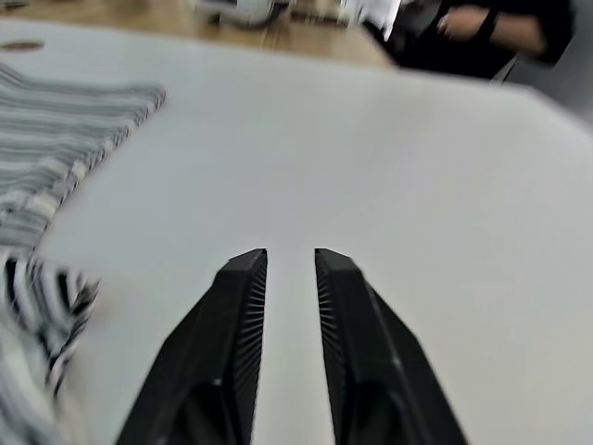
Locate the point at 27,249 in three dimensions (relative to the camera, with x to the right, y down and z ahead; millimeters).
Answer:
(-137, 5, 143)

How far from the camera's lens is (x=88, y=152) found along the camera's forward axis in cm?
21.1

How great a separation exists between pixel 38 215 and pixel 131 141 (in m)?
0.095

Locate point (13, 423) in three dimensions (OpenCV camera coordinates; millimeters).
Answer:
(-94, 61, 90)

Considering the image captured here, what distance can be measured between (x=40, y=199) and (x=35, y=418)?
132 mm

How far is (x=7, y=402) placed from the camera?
0.092 meters

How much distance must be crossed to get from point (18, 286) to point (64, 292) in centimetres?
1.7

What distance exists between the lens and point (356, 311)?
63 millimetres

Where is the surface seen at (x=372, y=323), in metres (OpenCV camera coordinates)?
(0.017, 0.018, 0.062)

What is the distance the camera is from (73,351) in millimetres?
110

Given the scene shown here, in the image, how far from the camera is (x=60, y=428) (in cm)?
9.3

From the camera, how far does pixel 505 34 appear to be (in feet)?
2.710

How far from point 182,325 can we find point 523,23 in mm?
1201

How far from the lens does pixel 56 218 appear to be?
16.4 cm

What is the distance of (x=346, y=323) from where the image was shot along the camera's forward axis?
0.062 m

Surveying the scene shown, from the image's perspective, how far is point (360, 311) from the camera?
0.208 ft
